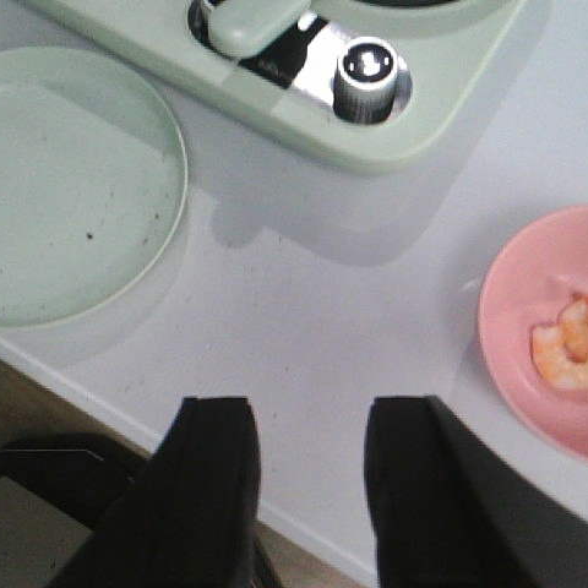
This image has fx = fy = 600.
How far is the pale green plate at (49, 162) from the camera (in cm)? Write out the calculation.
Real size ≈ 17.4 cm
Edge pixels: (48, 48), (48, 321)
Apparent size = 321 − 48 = 273 px
Distance = focal length × real size ÷ apparent size = 600 × 17.4 ÷ 273 = 38.2 cm
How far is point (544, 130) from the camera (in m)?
0.391
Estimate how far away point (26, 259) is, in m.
0.361
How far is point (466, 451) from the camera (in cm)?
8.9
